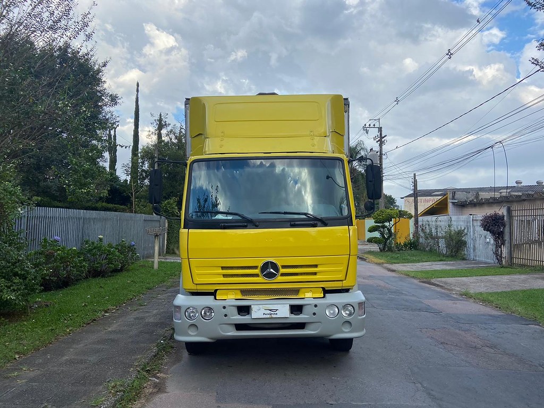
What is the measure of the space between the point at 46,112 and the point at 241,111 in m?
4.19

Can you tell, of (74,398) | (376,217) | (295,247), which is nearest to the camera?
(74,398)

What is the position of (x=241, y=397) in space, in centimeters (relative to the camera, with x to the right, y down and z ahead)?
(-30, 191, 460)

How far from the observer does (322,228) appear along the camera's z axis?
516 cm

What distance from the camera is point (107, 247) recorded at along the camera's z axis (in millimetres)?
12281

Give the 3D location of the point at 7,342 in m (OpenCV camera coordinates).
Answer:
(-3.42, 1.79, 5.99)

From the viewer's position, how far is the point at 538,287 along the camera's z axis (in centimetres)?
1107

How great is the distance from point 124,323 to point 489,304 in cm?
733

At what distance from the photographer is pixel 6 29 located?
7.83 metres

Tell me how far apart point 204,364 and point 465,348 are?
353 cm

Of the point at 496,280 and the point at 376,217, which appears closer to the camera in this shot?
the point at 496,280

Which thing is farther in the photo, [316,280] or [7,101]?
[7,101]

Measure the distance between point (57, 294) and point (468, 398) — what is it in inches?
317

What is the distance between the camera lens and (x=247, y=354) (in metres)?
6.11

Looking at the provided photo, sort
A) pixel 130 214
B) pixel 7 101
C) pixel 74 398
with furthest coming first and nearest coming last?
pixel 130 214, pixel 7 101, pixel 74 398

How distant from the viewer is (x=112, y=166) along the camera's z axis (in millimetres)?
29875

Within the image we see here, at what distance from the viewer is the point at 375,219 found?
938 inches

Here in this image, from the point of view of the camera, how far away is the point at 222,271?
5137 mm

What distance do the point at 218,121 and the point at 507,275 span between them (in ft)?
36.0

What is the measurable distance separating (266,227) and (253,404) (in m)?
1.81

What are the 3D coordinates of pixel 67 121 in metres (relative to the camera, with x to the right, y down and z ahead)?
(-4.03, -1.63, 9.15)

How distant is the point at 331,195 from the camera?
5.49m

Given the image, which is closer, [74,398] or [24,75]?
[74,398]
